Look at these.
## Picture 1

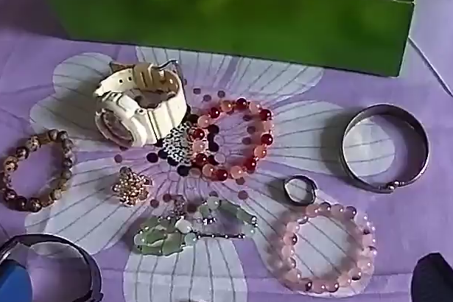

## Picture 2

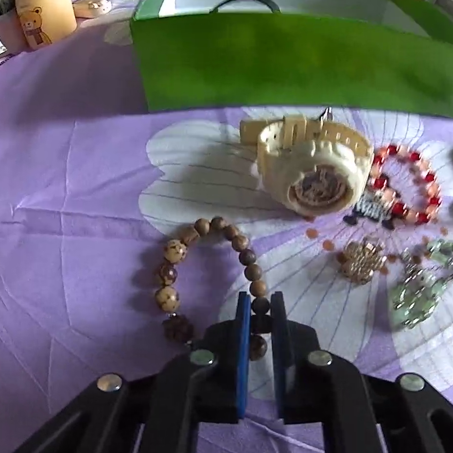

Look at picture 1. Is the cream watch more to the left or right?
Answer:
left
